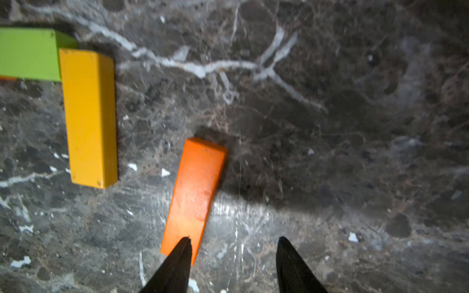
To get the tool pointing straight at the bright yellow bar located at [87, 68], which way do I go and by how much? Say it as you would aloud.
Left: ten centimetres, up: eight centimetres
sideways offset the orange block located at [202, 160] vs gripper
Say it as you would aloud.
Left: two centimetres
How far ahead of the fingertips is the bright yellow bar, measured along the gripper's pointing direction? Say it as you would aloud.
Six centimetres
